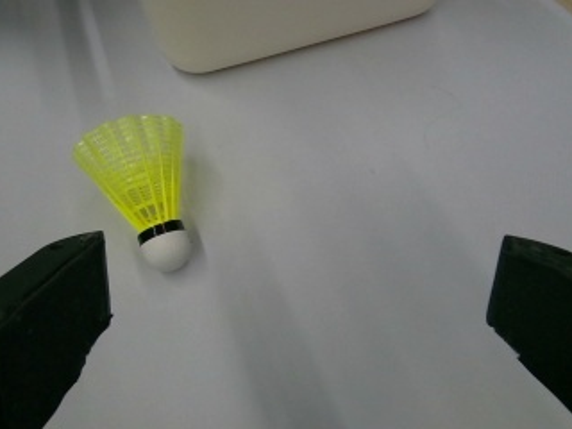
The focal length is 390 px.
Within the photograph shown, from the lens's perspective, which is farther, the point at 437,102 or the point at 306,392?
the point at 437,102

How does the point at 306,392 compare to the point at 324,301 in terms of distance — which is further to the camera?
the point at 324,301

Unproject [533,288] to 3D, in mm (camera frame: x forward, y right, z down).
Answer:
(75, 46, 14)

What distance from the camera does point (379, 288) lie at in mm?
221

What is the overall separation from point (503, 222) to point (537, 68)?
0.496 ft

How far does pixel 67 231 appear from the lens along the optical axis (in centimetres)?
23.0

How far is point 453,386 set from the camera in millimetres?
197

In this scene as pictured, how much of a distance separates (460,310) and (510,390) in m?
0.043

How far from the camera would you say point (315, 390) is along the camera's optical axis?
19.3cm

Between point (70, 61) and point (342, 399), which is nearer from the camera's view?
point (342, 399)

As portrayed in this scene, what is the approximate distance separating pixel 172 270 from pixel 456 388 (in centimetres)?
15.7

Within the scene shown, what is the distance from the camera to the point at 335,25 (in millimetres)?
301

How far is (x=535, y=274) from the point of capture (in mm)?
74

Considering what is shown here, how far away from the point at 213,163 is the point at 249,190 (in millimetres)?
33

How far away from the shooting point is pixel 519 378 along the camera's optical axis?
0.658 feet

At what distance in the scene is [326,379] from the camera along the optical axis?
19.6 cm

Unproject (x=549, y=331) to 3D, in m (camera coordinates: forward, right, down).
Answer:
(0.073, 0.047, 0.021)

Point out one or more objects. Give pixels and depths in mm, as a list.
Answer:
- shuttlecock (142, 188): 203 mm
